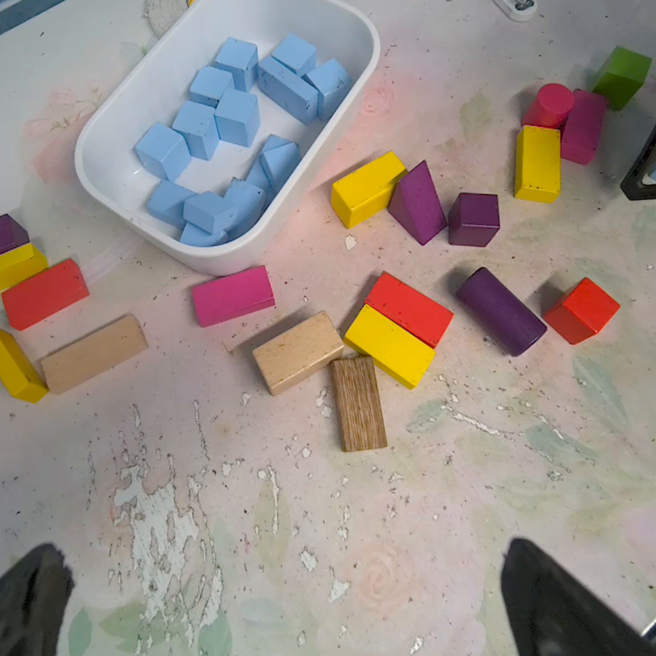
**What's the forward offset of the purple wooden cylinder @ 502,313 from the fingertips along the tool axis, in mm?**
about 210 millimetres

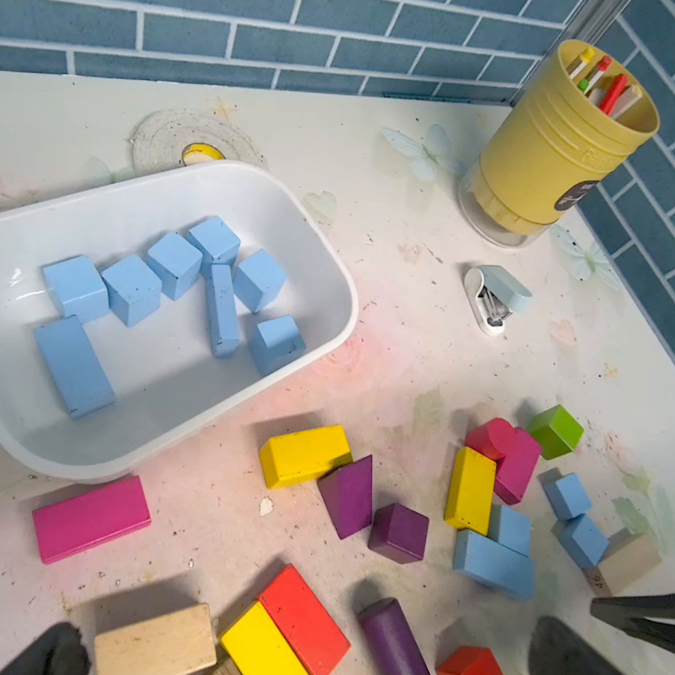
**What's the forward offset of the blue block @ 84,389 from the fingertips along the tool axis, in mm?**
about 193 millimetres

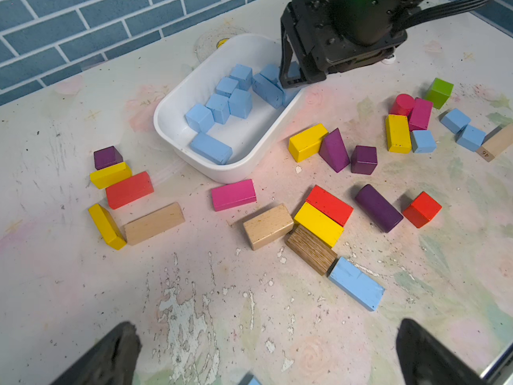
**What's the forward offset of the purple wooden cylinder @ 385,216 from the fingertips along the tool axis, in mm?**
about 215 millimetres

